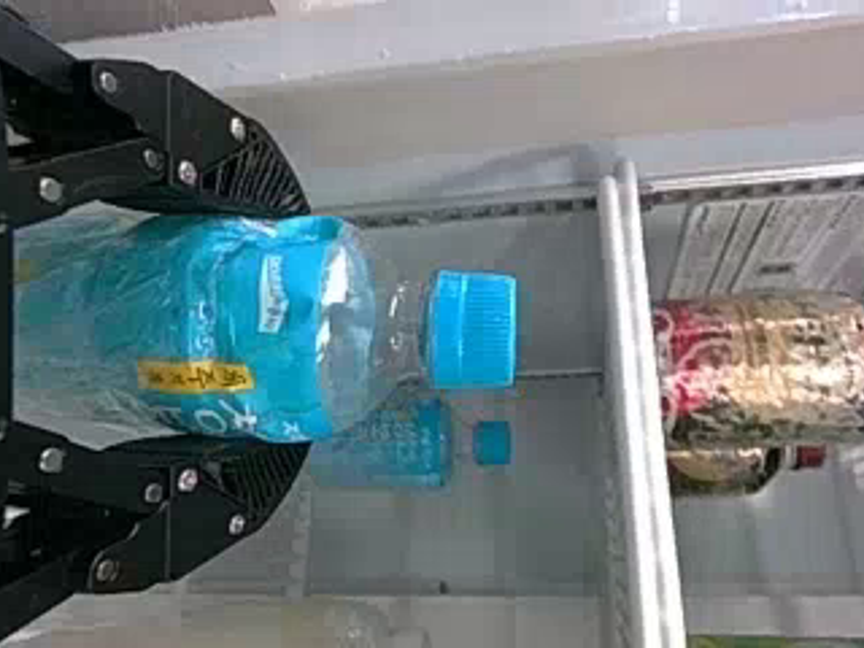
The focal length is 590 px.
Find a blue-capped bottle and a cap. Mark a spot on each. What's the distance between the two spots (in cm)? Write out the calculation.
Blue-capped bottle: pixel (225, 328), depth ≈ 13.9 cm
Cap: pixel (471, 355), depth ≈ 15.3 cm
Difference in the image plane ≈ 5.8 cm
Depth difference = 15.3 - 13.9 = 1.4 cm
Straight-line distance = √(difference in the image plane² + depth difference²) = √(5.8² + 1.4²) = 6.0 cm
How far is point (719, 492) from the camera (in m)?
0.375
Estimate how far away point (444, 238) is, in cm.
31.9
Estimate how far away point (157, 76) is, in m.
0.121
